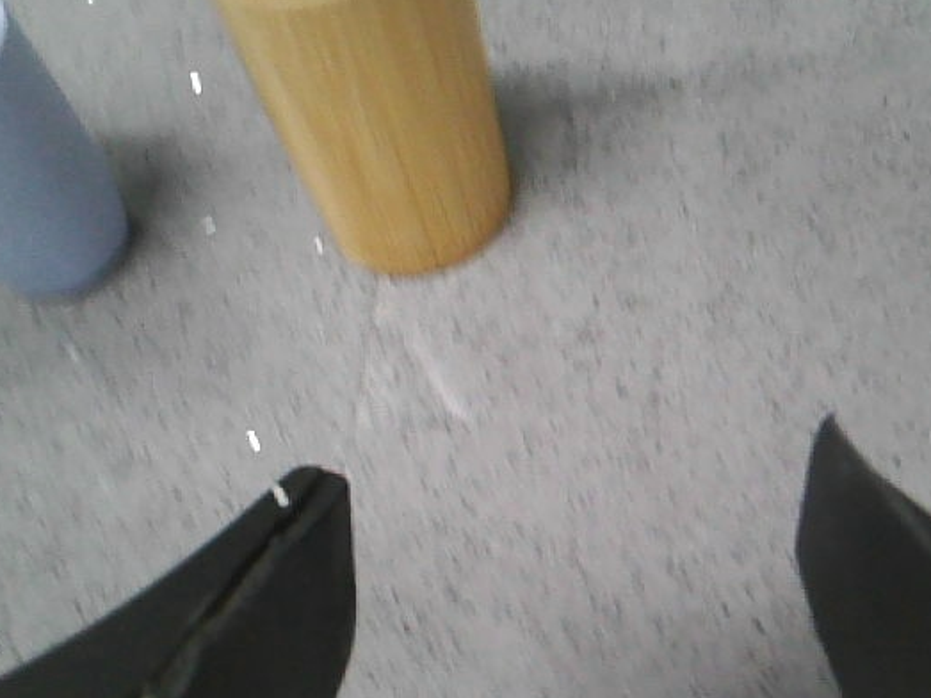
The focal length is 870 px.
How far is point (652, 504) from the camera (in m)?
0.288
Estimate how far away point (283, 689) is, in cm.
9.2
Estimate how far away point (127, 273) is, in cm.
37.2
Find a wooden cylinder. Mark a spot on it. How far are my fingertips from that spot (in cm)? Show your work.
Where the fingertips would meet: at (575, 522), depth ≈ 11.7 cm
Wooden cylinder: at (358, 43), depth ≈ 25.7 cm
Ahead = object depth - fingertip depth = 25.7 - 11.7 = 14.0 cm
Right of the fingertips ≈ -6.0 cm
Down from the fingertips ≈ -10.1 cm
Straight-line distance = sqrt(ahead^2 + right^2 + down^2) = sqrt(14.0^2 + (-6.0)^2 + (-10.1)^2) = 18.3 cm
